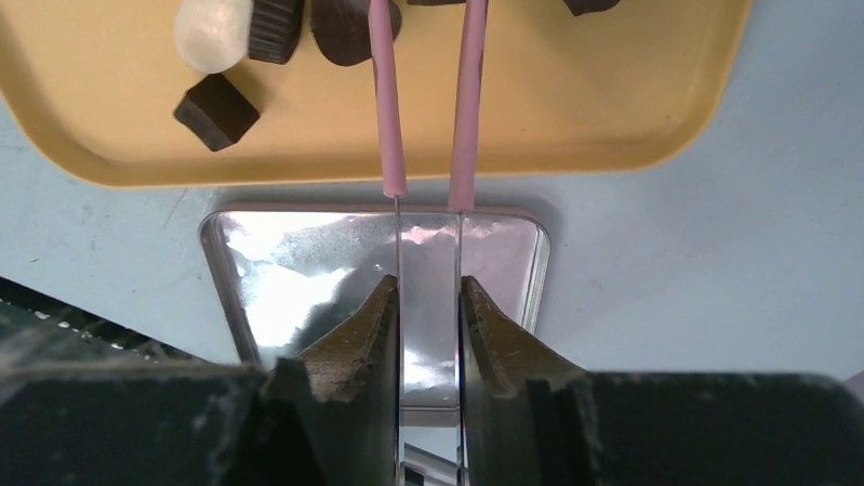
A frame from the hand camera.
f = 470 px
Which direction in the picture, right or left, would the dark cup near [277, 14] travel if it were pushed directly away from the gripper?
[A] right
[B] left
[B]
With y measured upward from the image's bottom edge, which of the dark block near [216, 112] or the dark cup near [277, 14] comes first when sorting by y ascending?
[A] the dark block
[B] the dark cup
[A]
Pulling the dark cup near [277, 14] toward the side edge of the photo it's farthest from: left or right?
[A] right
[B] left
[A]
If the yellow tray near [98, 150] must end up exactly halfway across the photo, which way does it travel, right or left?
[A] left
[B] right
[B]
